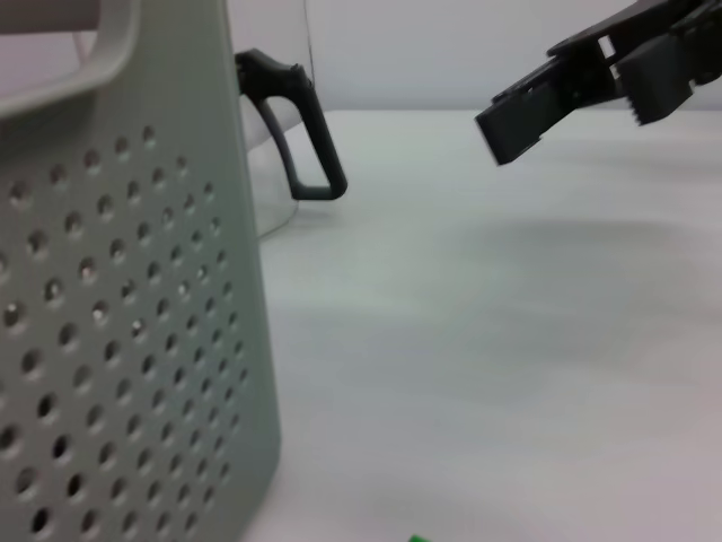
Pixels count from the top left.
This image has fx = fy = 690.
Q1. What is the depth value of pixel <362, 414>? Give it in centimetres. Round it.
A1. 29 centimetres

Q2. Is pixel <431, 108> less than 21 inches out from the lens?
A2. Nope

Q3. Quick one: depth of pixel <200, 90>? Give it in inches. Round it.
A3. 7 inches

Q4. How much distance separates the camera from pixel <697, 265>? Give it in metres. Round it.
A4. 0.38 metres

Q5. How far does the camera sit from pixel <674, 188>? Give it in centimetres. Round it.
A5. 49 centimetres

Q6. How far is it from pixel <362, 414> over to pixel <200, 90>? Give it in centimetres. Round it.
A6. 16 centimetres

